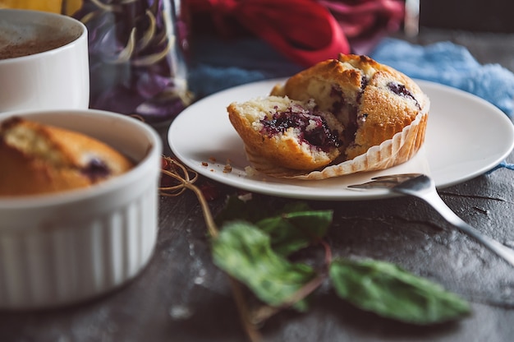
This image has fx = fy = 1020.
Which is closest to the camera between the blueberry muffin at (359, 115) and the green mint leaf at (394, 293)?
The green mint leaf.
How long is the paper muffin liner at (361, 162) from one end to the other?
7.2 cm.
How far off is the mint sprig at (346, 277) from whoever took this picture?
35.9 cm.
